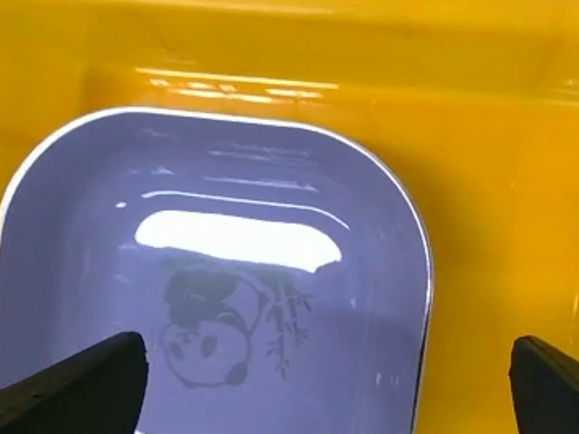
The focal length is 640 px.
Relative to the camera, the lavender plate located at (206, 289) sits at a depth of 9.3 in.
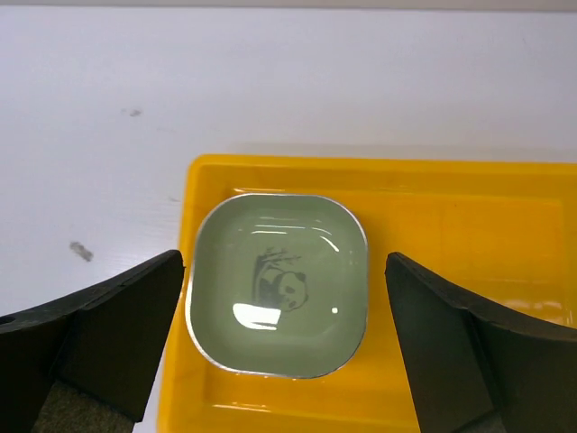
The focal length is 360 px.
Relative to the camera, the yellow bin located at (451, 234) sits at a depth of 13.6 in.
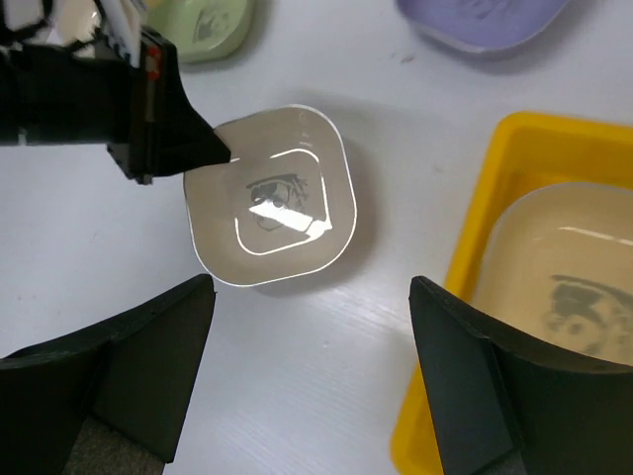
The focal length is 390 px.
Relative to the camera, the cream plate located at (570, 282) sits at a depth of 9.8 in.
